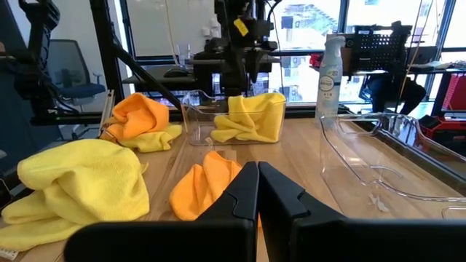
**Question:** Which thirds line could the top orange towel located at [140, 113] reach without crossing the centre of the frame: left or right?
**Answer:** left

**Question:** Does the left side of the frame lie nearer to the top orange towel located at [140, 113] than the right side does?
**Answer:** yes

